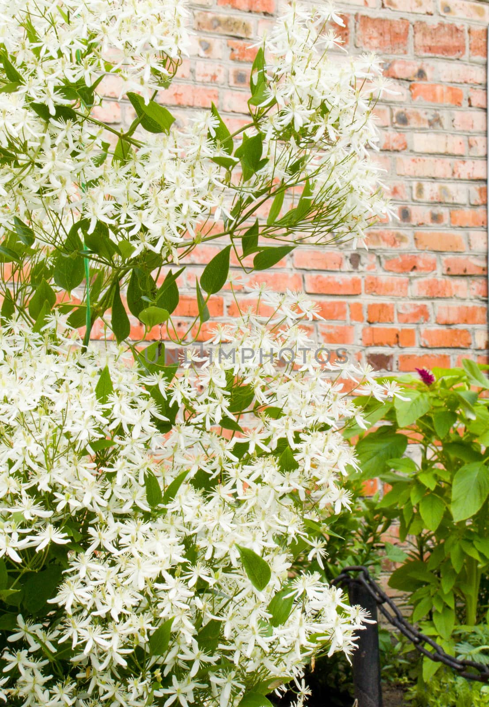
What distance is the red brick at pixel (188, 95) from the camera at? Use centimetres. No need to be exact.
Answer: 362 centimetres
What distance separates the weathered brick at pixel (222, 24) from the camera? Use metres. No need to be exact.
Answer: 3.66 metres
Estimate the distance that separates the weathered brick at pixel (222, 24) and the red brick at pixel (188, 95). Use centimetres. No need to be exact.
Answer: 29 centimetres
